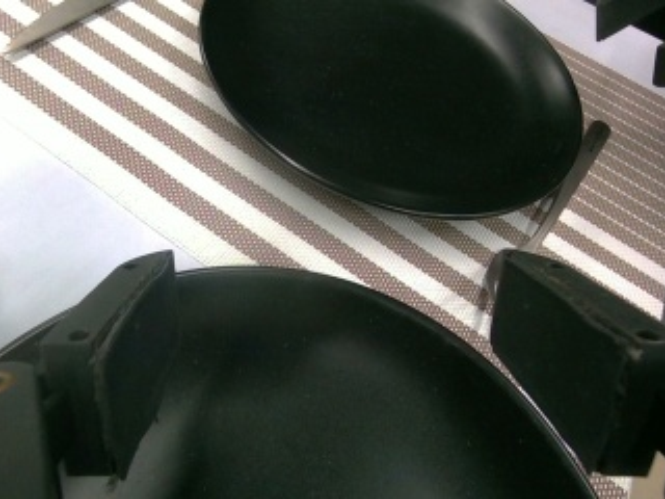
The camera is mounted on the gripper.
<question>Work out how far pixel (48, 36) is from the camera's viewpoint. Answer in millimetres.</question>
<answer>Approximately 220 millimetres</answer>
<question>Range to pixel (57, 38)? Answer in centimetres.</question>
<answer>Approximately 22.1 centimetres</answer>
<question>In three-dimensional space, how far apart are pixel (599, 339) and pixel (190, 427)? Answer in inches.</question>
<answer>Approximately 4.5 inches</answer>
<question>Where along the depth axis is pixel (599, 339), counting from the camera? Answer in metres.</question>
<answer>Approximately 0.072 metres</answer>
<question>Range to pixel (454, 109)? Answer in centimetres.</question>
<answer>Approximately 26.2 centimetres</answer>
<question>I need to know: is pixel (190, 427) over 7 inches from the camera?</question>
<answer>No</answer>
